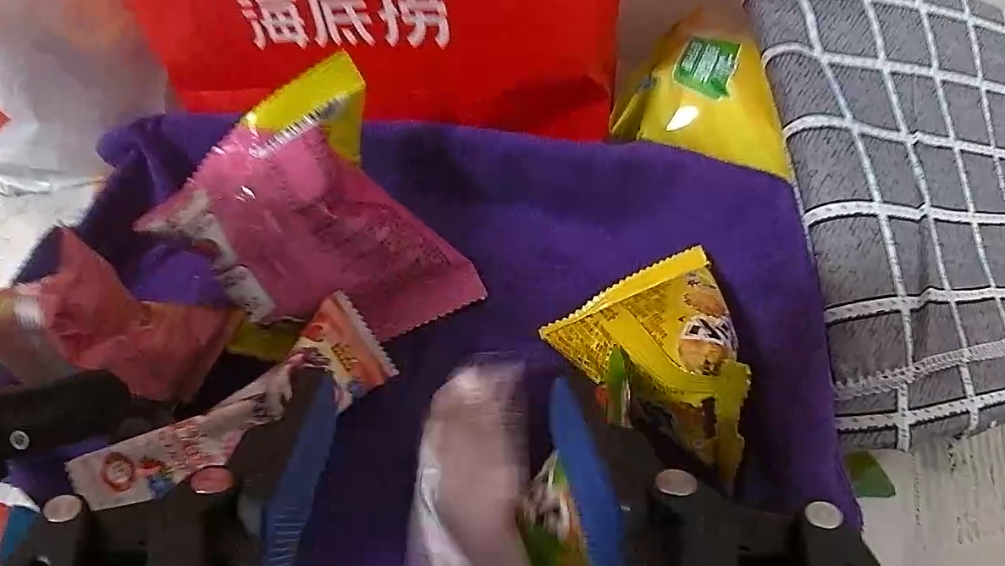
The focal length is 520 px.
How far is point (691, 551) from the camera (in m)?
0.06
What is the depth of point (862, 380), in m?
0.14
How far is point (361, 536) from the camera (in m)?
0.16
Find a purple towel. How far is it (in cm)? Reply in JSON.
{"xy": [553, 224], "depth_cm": 22.3}
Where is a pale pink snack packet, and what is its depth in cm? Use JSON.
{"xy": [289, 224], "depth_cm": 16.7}
